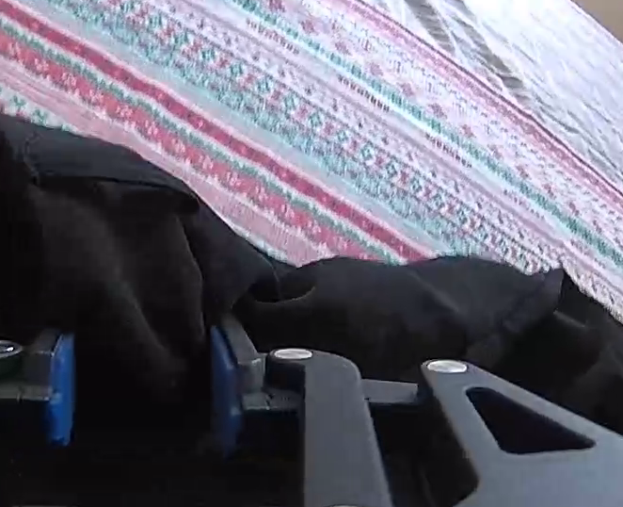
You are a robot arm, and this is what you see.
Compute the depth of the spot at (509, 168) in camera coordinates.
1. 364 mm
2. 236 mm
3. 563 mm

3.

Quick one: depth of the spot at (421, 60)?
1. 377 mm
2. 234 mm
3. 607 mm

3.

what depth is the spot at (342, 67) at
1. 361 mm
2. 505 mm

2.

Estimate how far from the lens the spot at (562, 218) is.
1. 560 mm
2. 839 mm
3. 374 mm

1.

